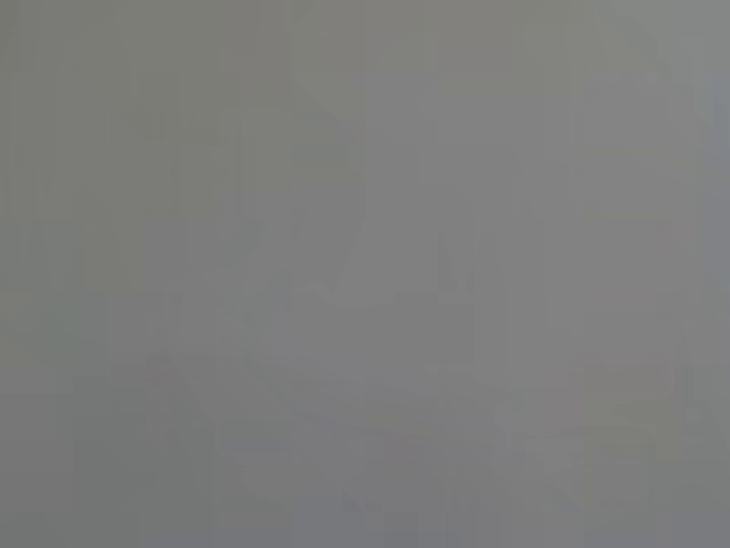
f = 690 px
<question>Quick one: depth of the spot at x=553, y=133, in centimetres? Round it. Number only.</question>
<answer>37</answer>
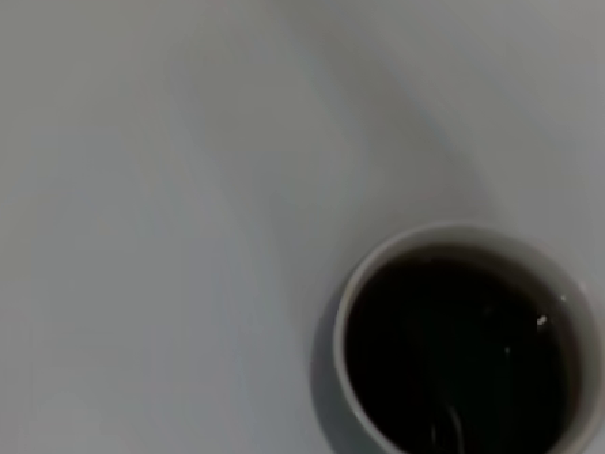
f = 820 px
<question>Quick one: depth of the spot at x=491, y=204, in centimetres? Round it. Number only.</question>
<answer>34</answer>
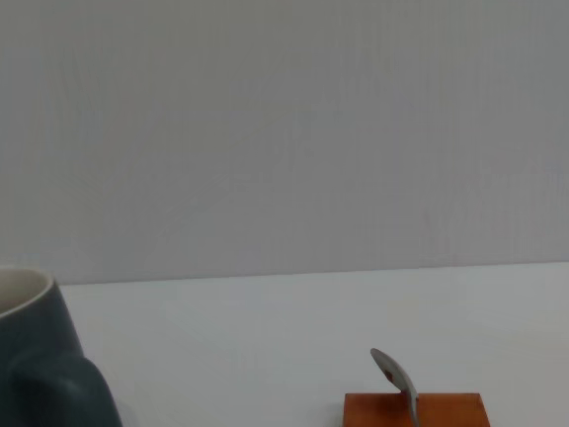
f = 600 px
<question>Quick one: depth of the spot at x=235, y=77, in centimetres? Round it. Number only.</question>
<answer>44</answer>
